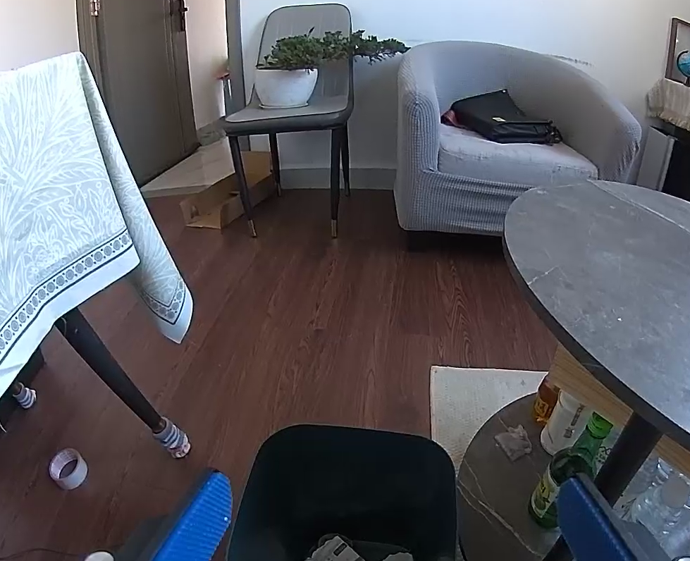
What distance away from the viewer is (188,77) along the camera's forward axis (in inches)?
98.51

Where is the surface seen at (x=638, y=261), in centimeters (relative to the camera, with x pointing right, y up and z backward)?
(24.8, 2.6, -31.0)

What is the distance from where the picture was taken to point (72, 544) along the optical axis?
0.582m

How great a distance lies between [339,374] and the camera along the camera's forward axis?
0.933 m

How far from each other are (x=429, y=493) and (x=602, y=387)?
24.9cm

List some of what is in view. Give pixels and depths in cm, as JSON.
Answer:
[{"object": "dark bin", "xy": [349, 495], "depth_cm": 53.6}, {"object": "crumpled tissue", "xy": [513, 440], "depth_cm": 60.0}, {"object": "chair", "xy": [330, 109], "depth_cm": 133.0}, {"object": "armchair", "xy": [501, 142], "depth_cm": 123.0}, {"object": "tape roll", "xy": [69, 468], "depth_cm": 71.6}]

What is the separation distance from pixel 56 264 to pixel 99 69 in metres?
1.998

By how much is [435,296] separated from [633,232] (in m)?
0.814

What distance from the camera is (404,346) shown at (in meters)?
0.997

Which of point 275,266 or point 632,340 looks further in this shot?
point 275,266

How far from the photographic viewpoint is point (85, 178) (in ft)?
1.381

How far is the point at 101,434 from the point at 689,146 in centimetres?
207.5

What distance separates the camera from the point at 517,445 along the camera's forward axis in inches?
23.28

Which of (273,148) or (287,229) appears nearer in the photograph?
(287,229)

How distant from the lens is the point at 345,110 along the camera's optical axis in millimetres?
1331

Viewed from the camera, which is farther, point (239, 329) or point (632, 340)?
point (239, 329)

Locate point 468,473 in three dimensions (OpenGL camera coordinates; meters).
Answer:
(0.176, -0.275, -0.560)

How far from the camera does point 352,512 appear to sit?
563mm
